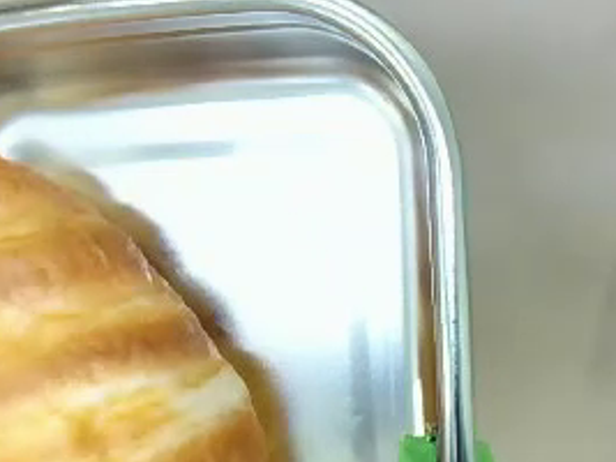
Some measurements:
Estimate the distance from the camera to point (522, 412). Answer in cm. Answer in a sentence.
The distance between the camera and point (522, 412) comes out to 32.0 cm.
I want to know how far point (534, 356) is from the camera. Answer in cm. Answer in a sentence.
The depth of point (534, 356) is 31.7 cm.
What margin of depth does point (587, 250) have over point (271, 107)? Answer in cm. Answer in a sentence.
The depth gap between point (271, 107) and the farther point (587, 250) is 14.1 cm.
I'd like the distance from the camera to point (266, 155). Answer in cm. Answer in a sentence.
Along the camera's viewing axis, point (266, 155) is 17.0 cm out.
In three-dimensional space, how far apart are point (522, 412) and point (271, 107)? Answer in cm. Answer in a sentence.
distance from point (522, 412) to point (271, 107) is roughly 20.3 cm
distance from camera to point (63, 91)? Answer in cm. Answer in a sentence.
Point (63, 91) is at a depth of 17.1 cm.
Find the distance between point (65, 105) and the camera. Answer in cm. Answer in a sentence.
The image puts point (65, 105) at a depth of 17.1 cm.
